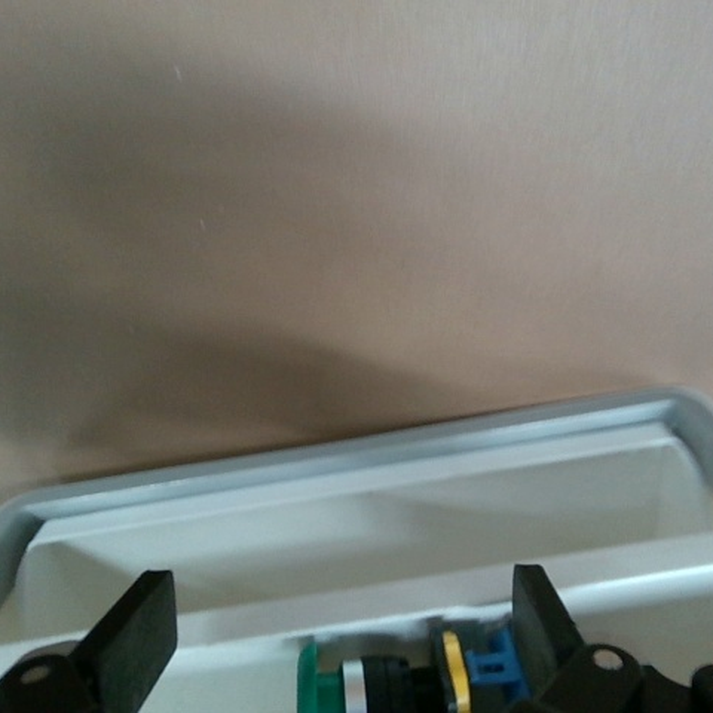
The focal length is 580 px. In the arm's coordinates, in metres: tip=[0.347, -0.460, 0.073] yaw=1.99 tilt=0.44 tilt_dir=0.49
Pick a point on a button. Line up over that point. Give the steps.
Button: at (366, 685)
Going straight down, the gripper lands at: (347, 580)
Error right in the image ≈ 0.005 m
Error up in the image ≈ -0.002 m
Image right, in the arm's axes = (cos(yaw), sin(yaw)) = (cos(1.99), sin(1.99)) = (-0.407, 0.913)
Image up, in the arm's axes = (-sin(yaw), cos(yaw)) = (-0.913, -0.407)
Move = error right × image right + error up × image up = 0.005 × (-0.407, 0.913) + (-0.002) × (-0.913, -0.407) = (0.000, 0.005) m
New position = tip + move = (0.347, -0.460) + (0.000, 0.005) = (0.347, -0.455) m
Distance to move = √(0.000² + 0.005²) = 0.005 m
Lined up before moving (within 0.02 m)? 0.005 < 0.02, so yes
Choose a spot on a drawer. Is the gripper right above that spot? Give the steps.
Drawer: at (394, 522)
Going straight down, the gripper lands at: (347, 580)
Error right in the image ≈ 0.016 m
Error up in the image ≈ -0.027 m (measured parallel to the ground, though from here the point appears above the landing spot)
Image right, in the arm's axes = (cos(yaw), sin(yaw)) = (cos(1.99), sin(1.99)) = (-0.407, 0.913)
Image up, in the arm's axes = (-sin(yaw), cos(yaw)) = (-0.913, -0.407)
Move = error right × image right + error up × image up = 0.016 × (-0.407, 0.913) + (-0.027) × (-0.913, -0.407) = (0.018, 0.026) m
New position = tip + move = (0.347, -0.460) + (0.018, 0.026) = (0.365, -0.434) m
Distance to move = √(0.018² + 0.026²) = 0.032 m
Lined up (within 0.02 m)? 0.032 ≥ 0.02, so no
